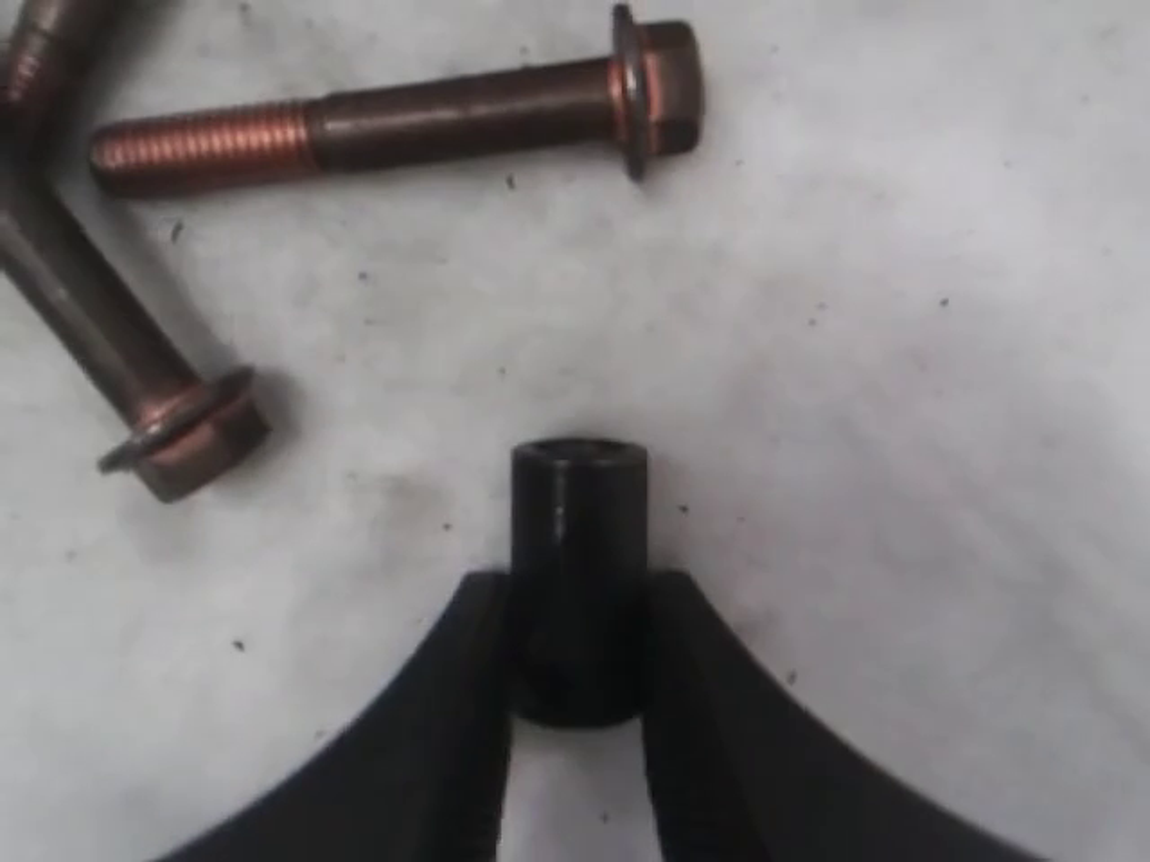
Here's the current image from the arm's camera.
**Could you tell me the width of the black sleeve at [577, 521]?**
1.7 cm.

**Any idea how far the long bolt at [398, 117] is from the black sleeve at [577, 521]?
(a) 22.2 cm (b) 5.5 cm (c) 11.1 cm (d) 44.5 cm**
(b) 5.5 cm

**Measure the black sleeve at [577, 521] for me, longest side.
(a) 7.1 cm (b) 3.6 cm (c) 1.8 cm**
(b) 3.6 cm

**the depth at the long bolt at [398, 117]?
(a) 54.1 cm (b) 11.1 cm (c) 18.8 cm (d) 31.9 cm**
(b) 11.1 cm

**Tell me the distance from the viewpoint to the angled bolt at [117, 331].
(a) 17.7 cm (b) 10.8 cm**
(b) 10.8 cm

